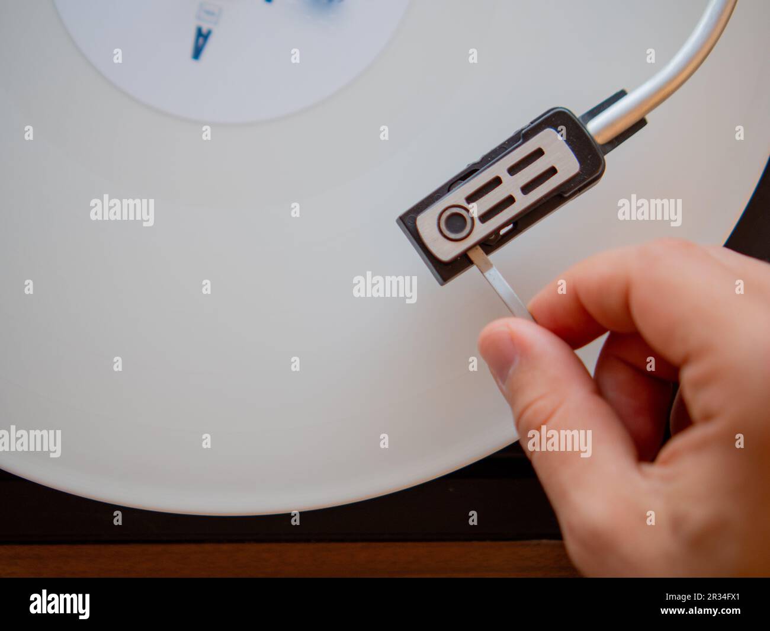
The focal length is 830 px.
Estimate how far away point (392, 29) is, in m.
0.235
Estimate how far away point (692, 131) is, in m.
0.225
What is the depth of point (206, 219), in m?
0.232
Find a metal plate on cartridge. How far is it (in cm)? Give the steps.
Location: (500, 192)
Endpoints: (426, 245), (567, 146)
Apparent span = √((567 - 426)² + (245 - 146)²) = 172 px
True span ≈ 4.2 cm
Depth = focal length × true span / apparent span = 830 × 4.2 / 172 = 20.3 cm
